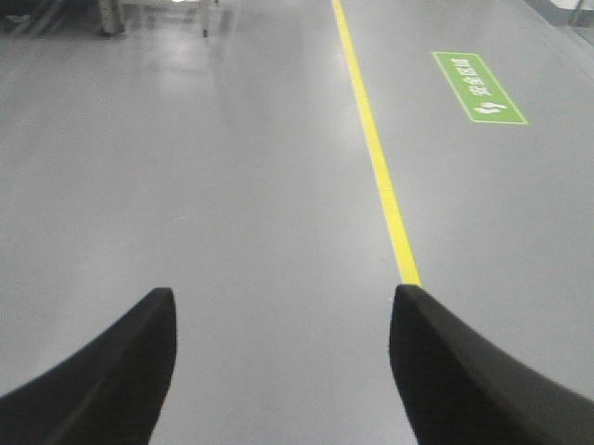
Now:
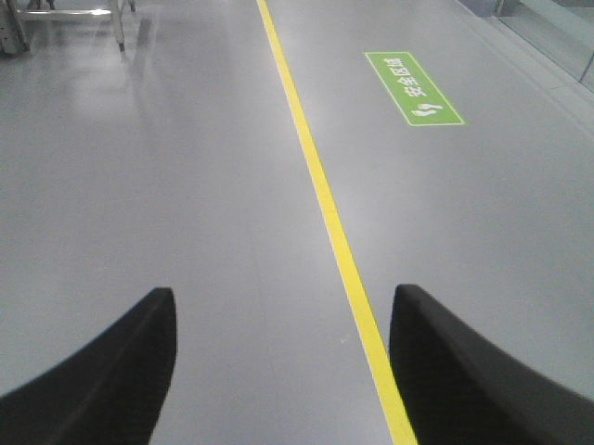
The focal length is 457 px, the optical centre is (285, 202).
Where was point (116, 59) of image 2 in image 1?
[200, 44]
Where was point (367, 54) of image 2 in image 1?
[434, 53]
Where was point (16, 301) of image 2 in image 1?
[110, 236]
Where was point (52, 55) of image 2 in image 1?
[143, 36]
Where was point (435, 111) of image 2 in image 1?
[498, 110]
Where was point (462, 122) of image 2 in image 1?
[525, 122]
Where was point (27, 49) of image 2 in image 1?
[123, 30]
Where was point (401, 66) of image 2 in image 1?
[468, 66]
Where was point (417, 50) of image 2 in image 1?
[485, 53]
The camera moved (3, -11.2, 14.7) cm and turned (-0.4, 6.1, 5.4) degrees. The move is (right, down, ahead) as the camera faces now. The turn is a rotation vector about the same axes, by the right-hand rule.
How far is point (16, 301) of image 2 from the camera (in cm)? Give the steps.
Same point in image 1: (110, 236)
Lens distortion: small
Without the rotation = (110, 236) rotated by (0.4, -6.1, -5.4) degrees = (56, 254)
Parallax in y = 254 - 301 = -47 px
Pixels from centre = 254 - 202 = 52 px
Depth = (focal length * move down - pixels from centre * move ahead) / parallax = (457 * (-11.2) - 52 * 14.7) / (-47) = (-5118.4 - 764.4) / (-47) = -5882.8 / (-47) = 125.2 cm
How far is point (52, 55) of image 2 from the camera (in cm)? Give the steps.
Same point in image 1: (143, 36)
Lens distortion: small
Without the rotation = (143, 36) rotated by (0.4, -6.1, -5.4) degrees = (71, 42)
Parallax in x = 71 - 52 = 19 px
Pixels from centre = 71 - 285 = -214 px
Depth = (focal length * move right - pixels from centre * move ahead) / parallax = (457 * 3 - (-214) * 14.7) / 19 = (1371 - (-3145.8)) / 19 = 4516.8 / 19 = 237.7 cm
